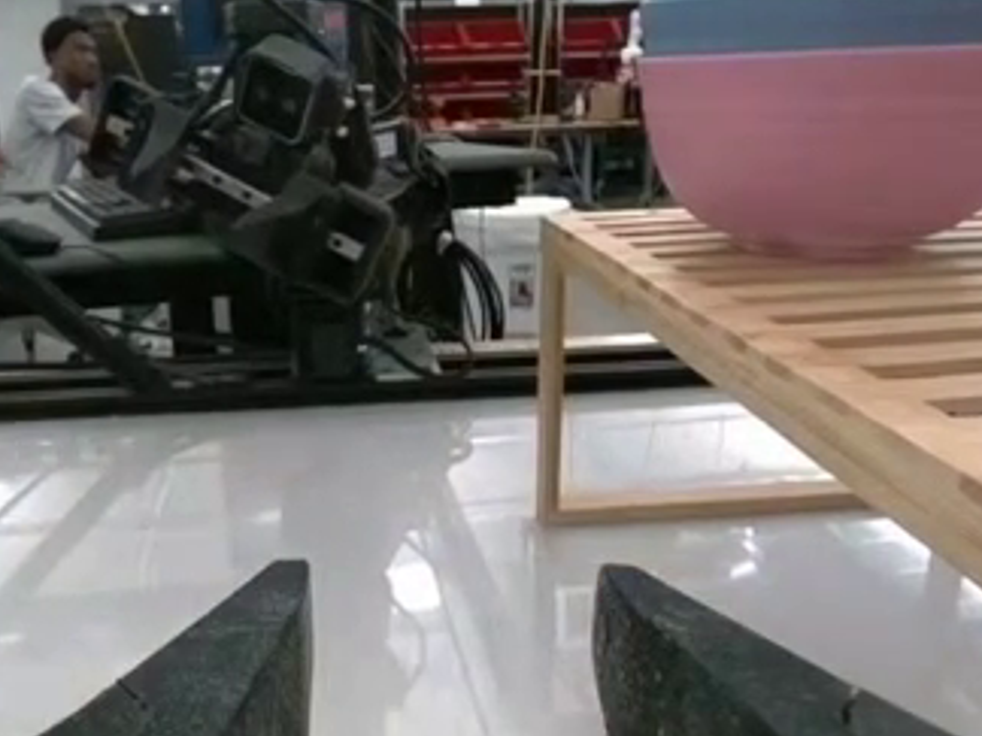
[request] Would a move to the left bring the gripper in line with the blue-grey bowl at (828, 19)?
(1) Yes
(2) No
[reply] (2) No
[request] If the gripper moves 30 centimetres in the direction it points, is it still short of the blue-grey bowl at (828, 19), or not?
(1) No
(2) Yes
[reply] (1) No
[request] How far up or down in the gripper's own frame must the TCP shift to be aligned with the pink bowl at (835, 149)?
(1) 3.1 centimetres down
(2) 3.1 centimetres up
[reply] (2) 3.1 centimetres up
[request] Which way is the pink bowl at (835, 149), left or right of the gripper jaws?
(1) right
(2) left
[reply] (1) right
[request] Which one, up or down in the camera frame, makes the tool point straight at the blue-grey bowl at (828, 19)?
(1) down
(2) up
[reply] (2) up
